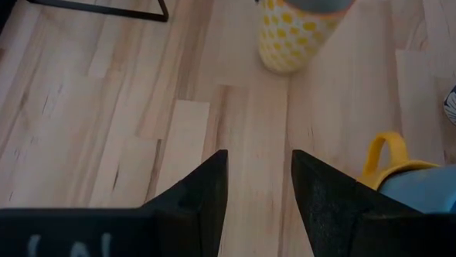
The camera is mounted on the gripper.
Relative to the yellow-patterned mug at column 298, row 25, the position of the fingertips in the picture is lower.
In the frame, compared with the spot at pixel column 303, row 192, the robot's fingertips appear higher.
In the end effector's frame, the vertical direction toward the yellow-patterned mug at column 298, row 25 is up.
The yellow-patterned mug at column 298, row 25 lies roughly 15.9 cm from the fingertips.
